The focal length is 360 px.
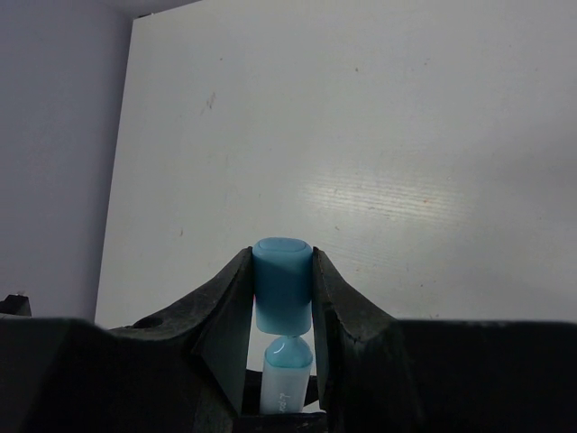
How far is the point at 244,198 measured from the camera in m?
0.51

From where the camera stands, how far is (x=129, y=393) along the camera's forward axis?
4.5 cm

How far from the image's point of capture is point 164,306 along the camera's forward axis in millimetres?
589

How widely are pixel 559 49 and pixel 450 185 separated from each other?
6.09 inches

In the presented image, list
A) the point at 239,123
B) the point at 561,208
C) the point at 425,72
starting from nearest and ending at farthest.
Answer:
the point at 561,208 < the point at 425,72 < the point at 239,123

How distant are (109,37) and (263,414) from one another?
75.4cm

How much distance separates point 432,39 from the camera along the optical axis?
0.39 meters

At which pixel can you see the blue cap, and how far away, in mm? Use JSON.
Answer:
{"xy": [283, 294], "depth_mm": 139}

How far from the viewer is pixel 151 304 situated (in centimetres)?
60.6

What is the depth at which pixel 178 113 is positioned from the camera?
1.969 ft

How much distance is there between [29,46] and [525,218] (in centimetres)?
75.4

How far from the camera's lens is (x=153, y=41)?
2.133ft

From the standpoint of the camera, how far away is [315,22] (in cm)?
46.7

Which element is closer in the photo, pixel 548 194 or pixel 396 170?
pixel 548 194

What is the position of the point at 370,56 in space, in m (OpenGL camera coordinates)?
(0.089, 0.190, -0.424)

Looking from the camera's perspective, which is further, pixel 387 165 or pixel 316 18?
pixel 316 18

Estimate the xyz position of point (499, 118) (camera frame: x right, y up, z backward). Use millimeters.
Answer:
(202, 95, -348)

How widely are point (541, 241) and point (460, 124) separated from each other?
0.450 ft
